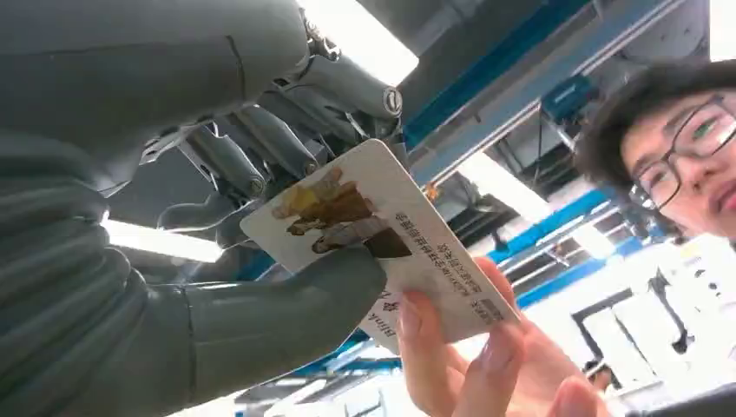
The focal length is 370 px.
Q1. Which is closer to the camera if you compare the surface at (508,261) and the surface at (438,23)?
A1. the surface at (438,23)

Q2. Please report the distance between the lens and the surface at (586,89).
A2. 1.87 metres

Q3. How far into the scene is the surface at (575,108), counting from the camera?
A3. 1.92 metres

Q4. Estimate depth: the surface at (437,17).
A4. 2.07 metres

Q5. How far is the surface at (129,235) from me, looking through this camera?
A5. 2.22 metres

